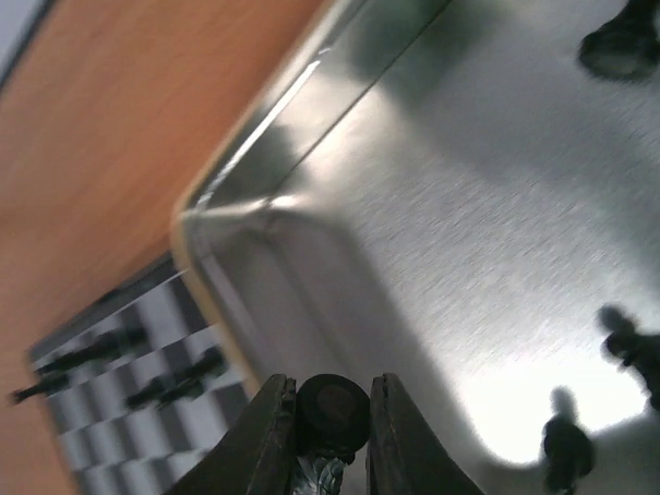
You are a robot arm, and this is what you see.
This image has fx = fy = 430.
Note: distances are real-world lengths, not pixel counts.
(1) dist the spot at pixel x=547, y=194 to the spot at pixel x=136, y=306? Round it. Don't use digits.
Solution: twenty-three centimetres
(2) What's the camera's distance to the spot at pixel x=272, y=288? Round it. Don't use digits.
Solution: eighteen centimetres
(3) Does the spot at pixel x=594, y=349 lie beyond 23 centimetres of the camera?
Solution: no
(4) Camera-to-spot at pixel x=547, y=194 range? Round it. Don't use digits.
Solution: fourteen centimetres
